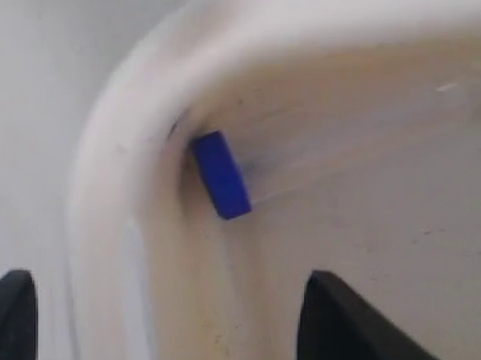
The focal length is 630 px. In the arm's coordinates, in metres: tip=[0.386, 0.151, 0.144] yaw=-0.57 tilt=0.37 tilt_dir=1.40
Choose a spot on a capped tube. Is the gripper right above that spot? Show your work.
Capped tube: at (222, 174)
Going straight down, the gripper lands at: (218, 222)
Offset right in the image ≈ 0.002 m
Offset up in the image ≈ 0.021 m
Image right, in the arm's axes = (cos(yaw), sin(yaw)) = (cos(-0.57), sin(-0.57)) = (0.842, -0.540)
Image up, in the arm's axes = (-sin(yaw), cos(yaw)) = (0.540, 0.842)
Move = offset right × image right + offset up × image up = 0.002 × (0.842, -0.540) + 0.021 × (0.540, 0.842) = (0.013, 0.017) m
Goal = tip + move = (0.386, 0.151) + (0.013, 0.017) = (0.399, 0.168) m
Length of the move = √(0.013² + 0.017²) = 0.021 m
Lined up (within 0.02 m)? 0.021 ≥ 0.02, so no
